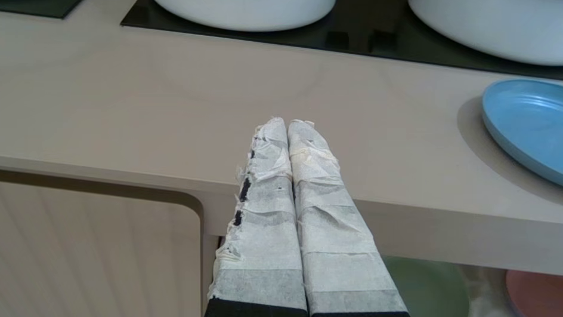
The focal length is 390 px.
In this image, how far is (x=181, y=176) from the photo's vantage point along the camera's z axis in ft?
1.12

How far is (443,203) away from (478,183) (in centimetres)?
5.8

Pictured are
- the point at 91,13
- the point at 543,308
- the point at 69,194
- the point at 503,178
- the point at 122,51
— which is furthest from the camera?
the point at 543,308

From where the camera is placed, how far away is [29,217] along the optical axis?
38.4 cm

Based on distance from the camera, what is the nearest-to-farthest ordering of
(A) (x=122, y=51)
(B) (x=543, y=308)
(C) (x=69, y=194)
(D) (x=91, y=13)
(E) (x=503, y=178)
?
(C) (x=69, y=194), (E) (x=503, y=178), (A) (x=122, y=51), (D) (x=91, y=13), (B) (x=543, y=308)

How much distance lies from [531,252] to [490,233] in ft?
0.20

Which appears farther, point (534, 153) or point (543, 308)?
point (543, 308)

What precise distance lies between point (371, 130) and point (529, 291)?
622 millimetres

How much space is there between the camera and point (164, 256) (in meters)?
0.43

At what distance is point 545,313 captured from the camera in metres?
0.78

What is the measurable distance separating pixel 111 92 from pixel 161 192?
5.38 inches

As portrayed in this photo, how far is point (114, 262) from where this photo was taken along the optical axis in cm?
44.0

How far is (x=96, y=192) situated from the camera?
356mm

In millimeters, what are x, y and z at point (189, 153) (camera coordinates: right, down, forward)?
(-89, -5, 364)

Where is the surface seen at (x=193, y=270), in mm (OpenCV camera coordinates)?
(-104, 132, 446)

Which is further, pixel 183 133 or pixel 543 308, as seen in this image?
pixel 543 308

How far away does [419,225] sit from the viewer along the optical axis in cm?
37.6

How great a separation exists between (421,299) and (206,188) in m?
0.60

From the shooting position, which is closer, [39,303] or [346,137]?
[346,137]

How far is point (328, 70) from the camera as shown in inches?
20.13

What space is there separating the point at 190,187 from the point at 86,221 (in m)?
0.13

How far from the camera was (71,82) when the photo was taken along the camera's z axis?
1.364 ft

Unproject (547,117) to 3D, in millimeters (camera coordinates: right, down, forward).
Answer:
(334, -52, 506)
